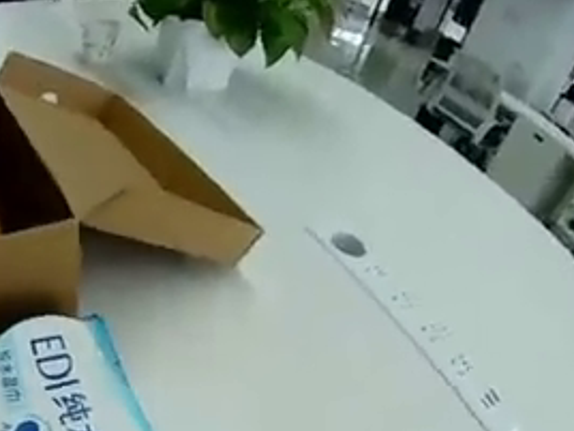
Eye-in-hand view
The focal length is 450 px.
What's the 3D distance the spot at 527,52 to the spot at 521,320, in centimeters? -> ~511.5 centimeters
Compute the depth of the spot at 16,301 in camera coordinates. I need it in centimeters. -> Estimated at 23.3 centimeters.
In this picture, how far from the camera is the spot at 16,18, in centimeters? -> 108.2 centimeters from the camera.
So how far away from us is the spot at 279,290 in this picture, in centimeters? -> Estimated at 38.4 centimeters.
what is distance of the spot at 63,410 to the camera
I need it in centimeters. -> Its depth is about 16.4 centimeters.
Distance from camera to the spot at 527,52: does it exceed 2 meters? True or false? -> true
